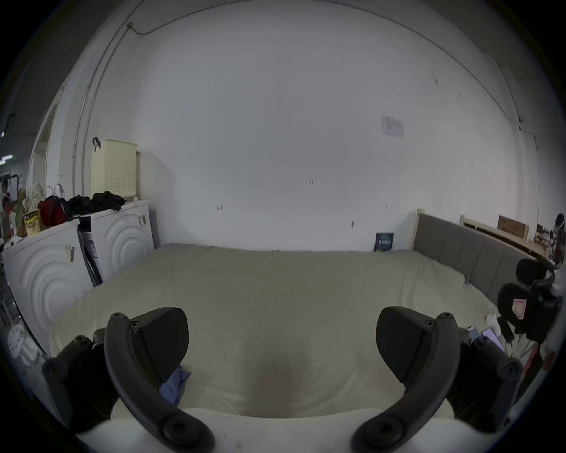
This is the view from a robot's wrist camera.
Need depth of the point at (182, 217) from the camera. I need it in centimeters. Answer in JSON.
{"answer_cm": 120.3}

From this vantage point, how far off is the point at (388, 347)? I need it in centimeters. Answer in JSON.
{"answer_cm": 6.0}

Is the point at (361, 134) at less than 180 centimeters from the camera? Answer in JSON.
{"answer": true}

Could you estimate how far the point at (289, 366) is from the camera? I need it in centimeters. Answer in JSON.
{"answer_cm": 34.4}

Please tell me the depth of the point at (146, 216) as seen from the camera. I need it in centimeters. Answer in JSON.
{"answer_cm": 102.4}

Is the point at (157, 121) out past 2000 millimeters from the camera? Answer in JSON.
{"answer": false}

